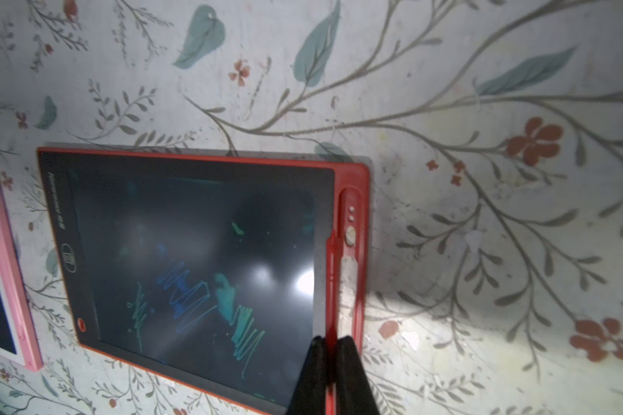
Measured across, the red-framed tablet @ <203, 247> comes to 14 cm.
